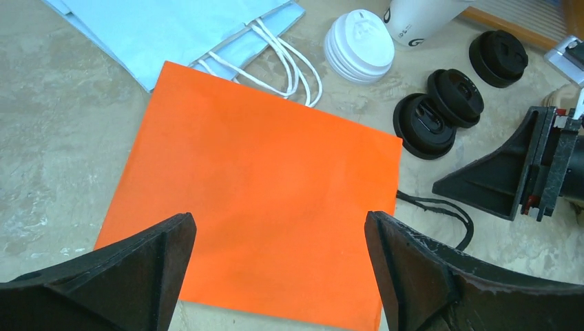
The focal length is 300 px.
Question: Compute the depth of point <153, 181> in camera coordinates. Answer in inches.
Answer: ~10.3 in

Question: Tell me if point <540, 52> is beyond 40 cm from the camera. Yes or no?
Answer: Yes

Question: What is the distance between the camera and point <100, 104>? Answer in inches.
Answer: ~11.1 in

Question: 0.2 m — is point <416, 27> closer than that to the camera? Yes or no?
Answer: No

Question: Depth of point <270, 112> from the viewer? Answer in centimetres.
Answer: ~30.6 cm

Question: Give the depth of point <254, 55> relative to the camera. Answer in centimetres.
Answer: ~33.3 cm

